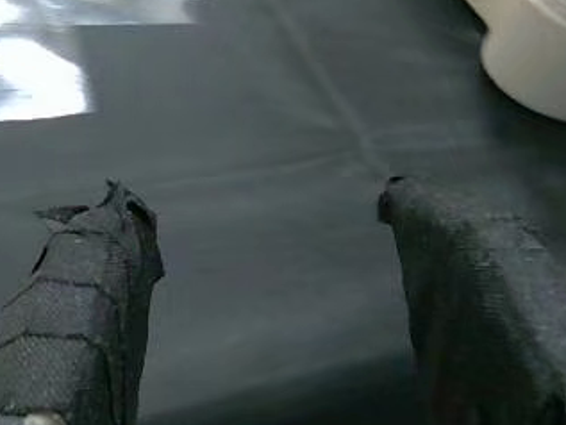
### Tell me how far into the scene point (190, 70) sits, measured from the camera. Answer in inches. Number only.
8

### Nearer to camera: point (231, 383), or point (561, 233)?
point (231, 383)

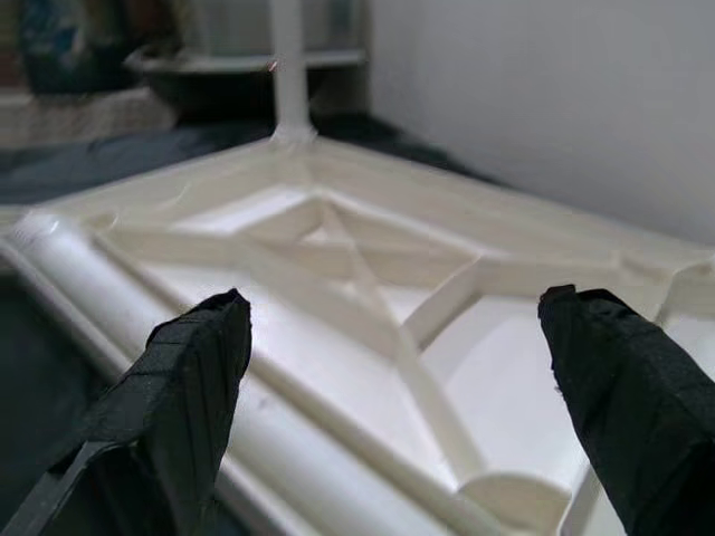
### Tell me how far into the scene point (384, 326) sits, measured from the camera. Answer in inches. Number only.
11

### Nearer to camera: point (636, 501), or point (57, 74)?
point (636, 501)

